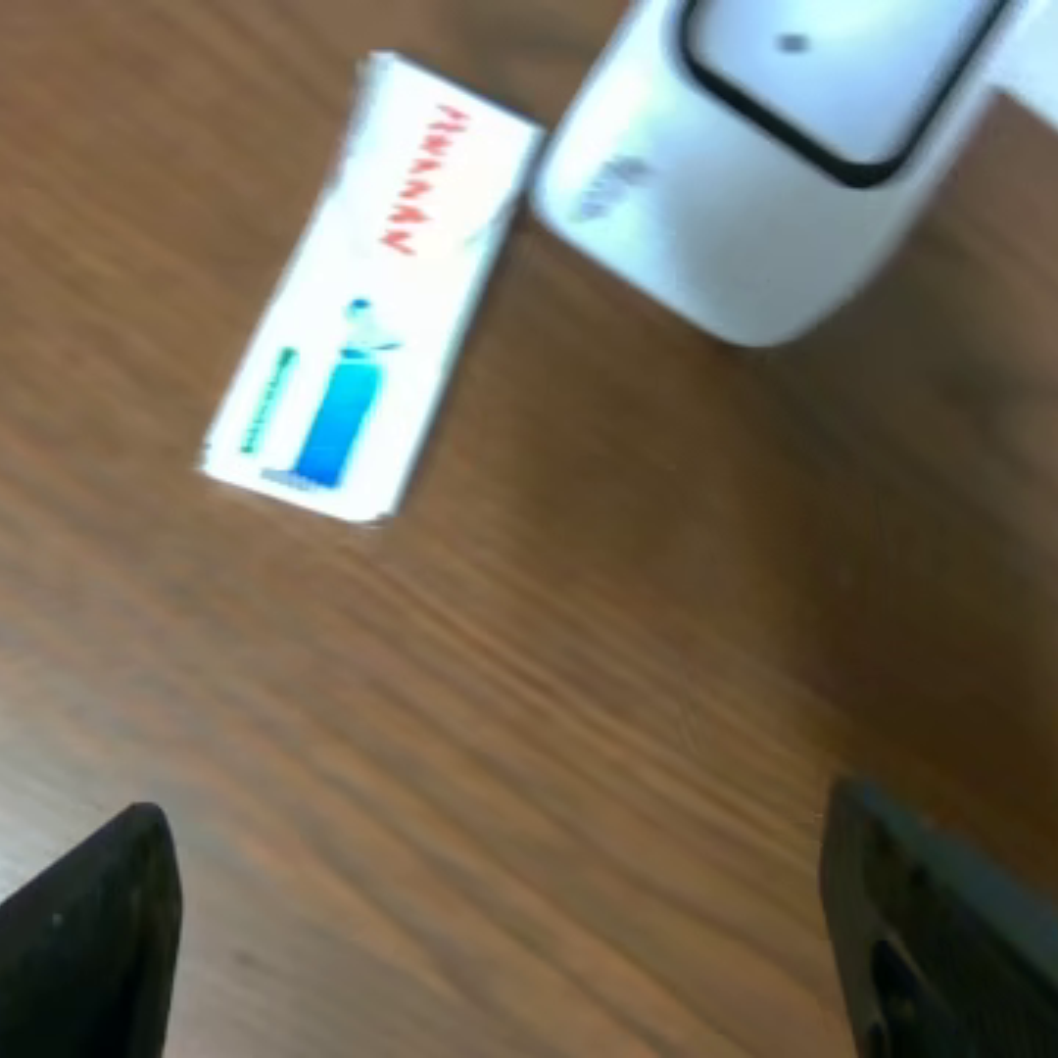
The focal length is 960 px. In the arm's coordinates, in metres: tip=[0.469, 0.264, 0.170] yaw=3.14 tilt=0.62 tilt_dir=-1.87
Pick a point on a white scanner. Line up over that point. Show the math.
White scanner: pixel (771, 116)
Going straight down, the gripper lands at: (350, 750)
Error right in the picture ≈ 0.095 m
Error up in the picture ≈ 0.159 m
Picture right, in the arm's axes = (cos(yaw), sin(yaw)) = (cos(3.14), sin(3.14)) = (-1.000, 0.002)
Picture up, in the arm's axes = (-sin(yaw), cos(yaw)) = (-0.002, -1.000)
Move = error right × picture right + error up × picture up = 0.095 × (-1.000, 0.002) + 0.159 × (-0.002, -1.000) = (-0.095, -0.159) m
Goal = tip + move = (0.469, 0.264) + (-0.095, -0.159) = (0.374, 0.105) m
Distance to move = √((-0.095)² + (-0.159)²) = 0.185 m
Lined up before the move (within 0.02 m)? 0.185 ≥ 0.02, so no
